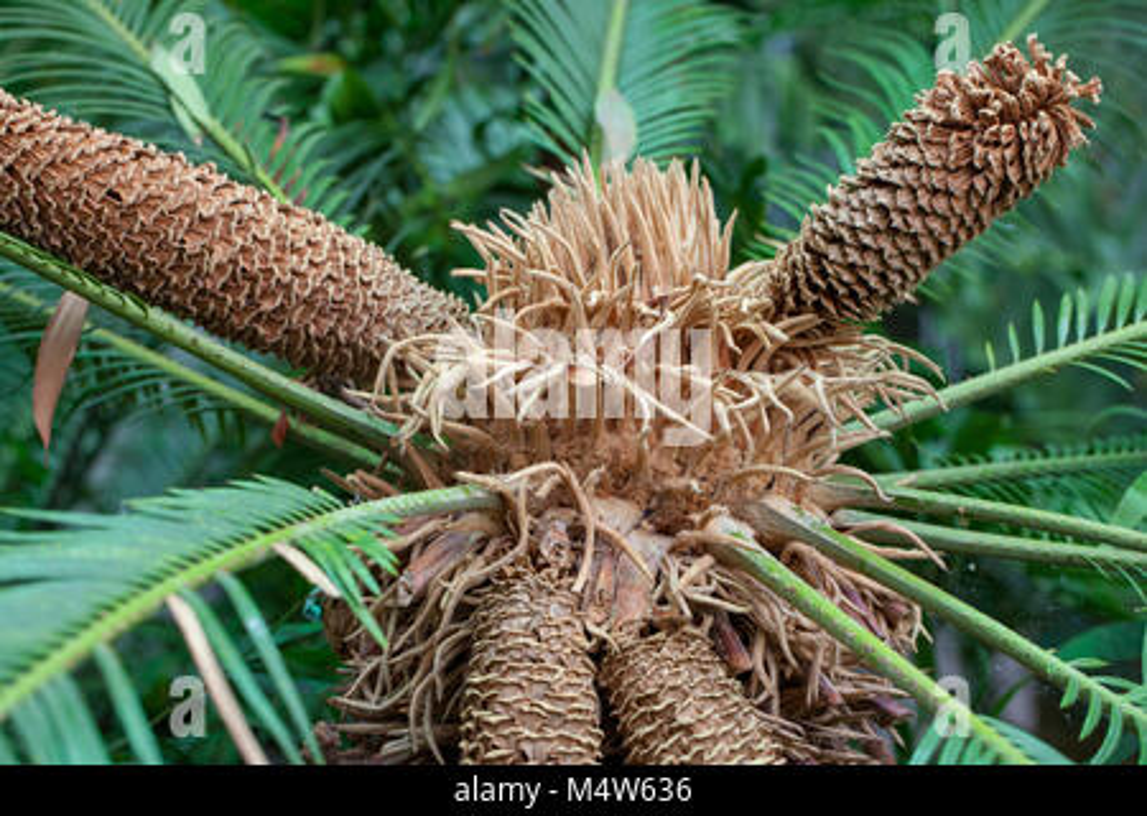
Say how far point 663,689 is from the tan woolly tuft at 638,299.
300 mm
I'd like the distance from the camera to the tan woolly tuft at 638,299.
1268 mm
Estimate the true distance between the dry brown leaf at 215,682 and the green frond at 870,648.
435 mm
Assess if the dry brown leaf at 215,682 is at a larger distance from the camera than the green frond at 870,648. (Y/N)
N
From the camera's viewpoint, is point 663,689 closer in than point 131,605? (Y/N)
N
